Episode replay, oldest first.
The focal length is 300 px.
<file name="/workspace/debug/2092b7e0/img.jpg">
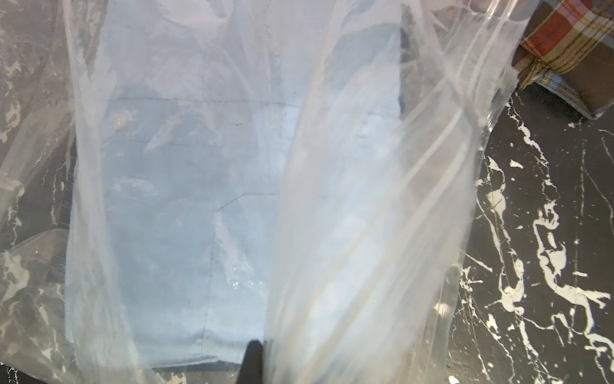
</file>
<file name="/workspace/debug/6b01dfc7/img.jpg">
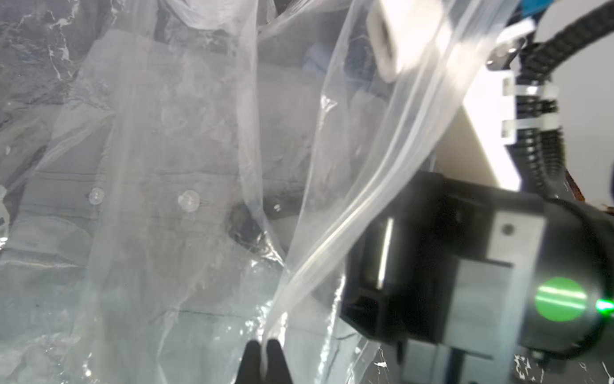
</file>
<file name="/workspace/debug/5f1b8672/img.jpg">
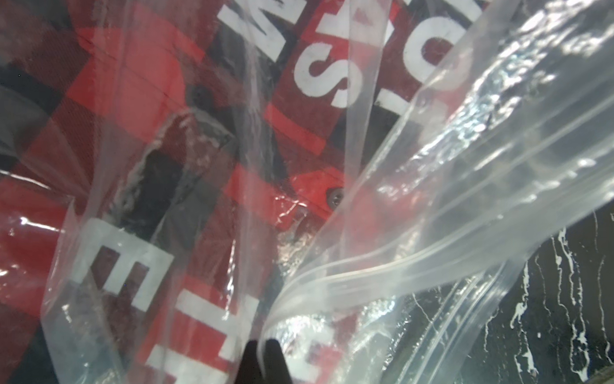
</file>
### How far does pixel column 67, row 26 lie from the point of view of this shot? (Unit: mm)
125 millimetres

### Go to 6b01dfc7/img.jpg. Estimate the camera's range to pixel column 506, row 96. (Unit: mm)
130 millimetres

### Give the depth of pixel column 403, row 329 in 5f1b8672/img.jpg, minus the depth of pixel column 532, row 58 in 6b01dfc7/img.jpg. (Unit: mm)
86 millimetres

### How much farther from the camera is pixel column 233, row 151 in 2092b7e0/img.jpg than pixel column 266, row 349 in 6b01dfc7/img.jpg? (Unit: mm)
122 millimetres

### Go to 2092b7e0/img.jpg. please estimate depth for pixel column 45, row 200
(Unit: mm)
250 millimetres

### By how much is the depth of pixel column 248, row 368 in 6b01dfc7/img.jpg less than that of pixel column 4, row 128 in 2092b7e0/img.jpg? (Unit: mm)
177 millimetres

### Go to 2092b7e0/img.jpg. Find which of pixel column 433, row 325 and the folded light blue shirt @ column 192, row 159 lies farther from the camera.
pixel column 433, row 325

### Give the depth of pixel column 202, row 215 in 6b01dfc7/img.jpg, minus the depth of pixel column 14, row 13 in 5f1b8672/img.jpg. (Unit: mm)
165 millimetres

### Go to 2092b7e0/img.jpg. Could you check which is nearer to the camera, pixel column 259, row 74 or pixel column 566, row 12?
pixel column 259, row 74

